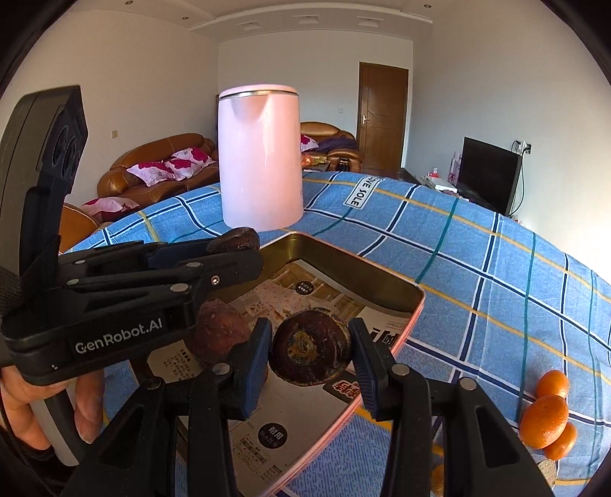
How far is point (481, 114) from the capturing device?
4.406 ft

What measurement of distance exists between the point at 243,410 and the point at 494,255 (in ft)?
1.15

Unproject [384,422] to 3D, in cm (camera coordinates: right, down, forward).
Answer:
(5.2, 10.9, 12.7)

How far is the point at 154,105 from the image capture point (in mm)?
2077

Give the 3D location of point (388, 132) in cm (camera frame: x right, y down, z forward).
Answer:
(145.3, -237.5, 360.3)

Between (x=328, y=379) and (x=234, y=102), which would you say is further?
(x=234, y=102)

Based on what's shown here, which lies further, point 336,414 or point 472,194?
point 472,194

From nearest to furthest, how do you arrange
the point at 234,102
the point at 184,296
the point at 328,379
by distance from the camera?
1. the point at 184,296
2. the point at 328,379
3. the point at 234,102

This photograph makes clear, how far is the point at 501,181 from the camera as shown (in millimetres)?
1077

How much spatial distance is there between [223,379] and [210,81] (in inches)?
184.17

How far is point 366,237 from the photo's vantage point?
12.91 inches

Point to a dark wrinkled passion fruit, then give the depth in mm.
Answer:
(309, 347), 100 mm

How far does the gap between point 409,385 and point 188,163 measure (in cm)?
278.3

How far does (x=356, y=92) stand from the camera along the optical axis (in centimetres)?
320.9

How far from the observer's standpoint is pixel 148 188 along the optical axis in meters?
1.62

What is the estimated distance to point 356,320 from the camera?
4.29 inches

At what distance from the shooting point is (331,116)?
11.430 feet

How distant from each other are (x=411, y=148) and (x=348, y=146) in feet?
4.11
